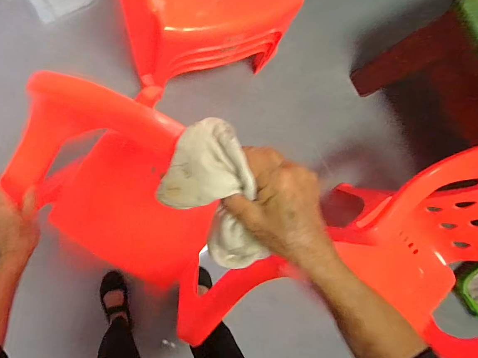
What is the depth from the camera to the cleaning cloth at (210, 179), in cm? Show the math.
Edge pixels: (186, 127), (246, 267)
True size across the view: about 14.8 cm
Size in pixels = sqrt((246 - 186)^2 + (267 - 127)^2) = 152 px
Focal length: about 310 px
Depth = focal length * true size / size in pixels = 310 * 14.8 / 152 = 30.2 cm
